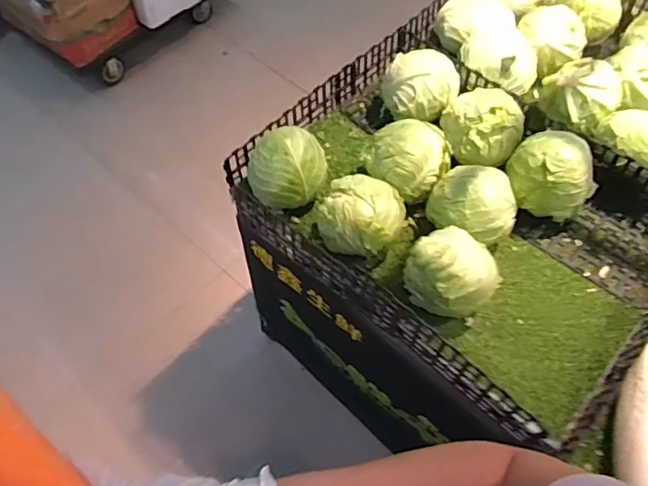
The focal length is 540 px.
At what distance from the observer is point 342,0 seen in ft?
7.03

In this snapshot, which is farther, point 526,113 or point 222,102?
point 222,102

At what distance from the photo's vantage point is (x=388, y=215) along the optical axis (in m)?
0.85

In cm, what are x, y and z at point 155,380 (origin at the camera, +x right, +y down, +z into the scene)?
(-47.9, 39.1, 153.2)

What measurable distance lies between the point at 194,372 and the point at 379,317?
896 millimetres

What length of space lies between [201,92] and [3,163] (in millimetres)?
725

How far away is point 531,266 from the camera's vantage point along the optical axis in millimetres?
913

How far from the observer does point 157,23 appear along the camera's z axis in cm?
199.3

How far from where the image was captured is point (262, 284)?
1275 millimetres

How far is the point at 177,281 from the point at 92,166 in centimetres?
52.4

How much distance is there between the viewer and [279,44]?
7.074ft

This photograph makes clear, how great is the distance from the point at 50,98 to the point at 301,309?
139.4 centimetres

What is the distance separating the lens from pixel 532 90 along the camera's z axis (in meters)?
1.09

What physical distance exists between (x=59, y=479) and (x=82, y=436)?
123.3 cm

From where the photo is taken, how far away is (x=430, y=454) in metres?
0.40

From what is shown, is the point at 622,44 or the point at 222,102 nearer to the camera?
the point at 622,44

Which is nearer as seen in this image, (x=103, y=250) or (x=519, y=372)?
(x=519, y=372)

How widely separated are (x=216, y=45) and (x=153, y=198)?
2.551ft

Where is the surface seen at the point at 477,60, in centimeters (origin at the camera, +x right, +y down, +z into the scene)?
(29.6, -35.1, 103.1)

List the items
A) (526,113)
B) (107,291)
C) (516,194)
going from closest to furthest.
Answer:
(516,194) < (526,113) < (107,291)

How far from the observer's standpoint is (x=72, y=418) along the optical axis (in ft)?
4.71

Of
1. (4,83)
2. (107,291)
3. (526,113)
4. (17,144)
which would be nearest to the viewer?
(526,113)

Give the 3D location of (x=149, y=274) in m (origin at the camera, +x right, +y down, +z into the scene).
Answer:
(-0.562, 0.102, 1.728)
